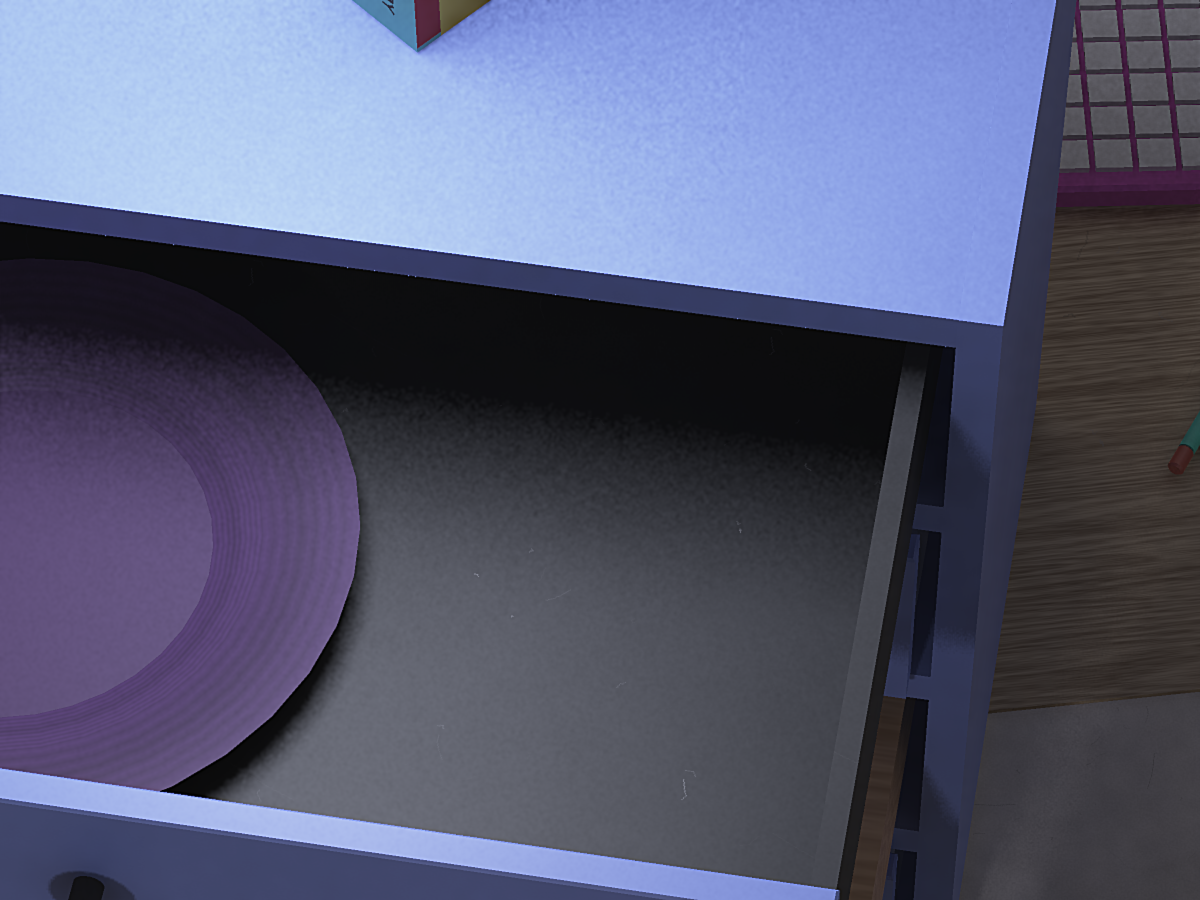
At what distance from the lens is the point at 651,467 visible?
5.483 feet

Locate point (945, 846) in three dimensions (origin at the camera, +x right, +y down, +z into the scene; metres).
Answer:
(0.129, 0.148, 1.833)

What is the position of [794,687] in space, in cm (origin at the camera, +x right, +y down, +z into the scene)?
(6.4, 7.8, 161.7)

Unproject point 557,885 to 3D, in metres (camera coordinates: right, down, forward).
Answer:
(-0.013, 0.131, 1.477)

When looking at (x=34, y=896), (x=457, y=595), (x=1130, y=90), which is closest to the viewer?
(x=34, y=896)

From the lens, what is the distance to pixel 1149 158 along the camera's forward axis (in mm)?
2154

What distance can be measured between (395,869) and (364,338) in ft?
0.905

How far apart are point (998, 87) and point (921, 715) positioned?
1.029 ft

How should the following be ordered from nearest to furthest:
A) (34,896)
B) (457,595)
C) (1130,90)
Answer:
(34,896)
(457,595)
(1130,90)

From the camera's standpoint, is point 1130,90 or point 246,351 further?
point 1130,90

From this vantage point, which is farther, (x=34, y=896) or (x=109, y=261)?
(x=109, y=261)

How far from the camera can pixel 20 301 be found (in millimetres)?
1702

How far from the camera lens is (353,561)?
163.2 cm

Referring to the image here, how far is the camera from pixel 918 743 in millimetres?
1853

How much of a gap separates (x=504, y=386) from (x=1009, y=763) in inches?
15.24

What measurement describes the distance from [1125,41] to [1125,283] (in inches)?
5.06

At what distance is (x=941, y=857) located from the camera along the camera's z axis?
1840 mm

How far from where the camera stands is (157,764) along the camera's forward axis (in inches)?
62.45

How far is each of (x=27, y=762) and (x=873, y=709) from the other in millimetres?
275

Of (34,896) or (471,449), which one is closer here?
(34,896)

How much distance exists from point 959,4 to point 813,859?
11.81 inches

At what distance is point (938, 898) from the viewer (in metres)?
1.864

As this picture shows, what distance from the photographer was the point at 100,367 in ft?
5.544
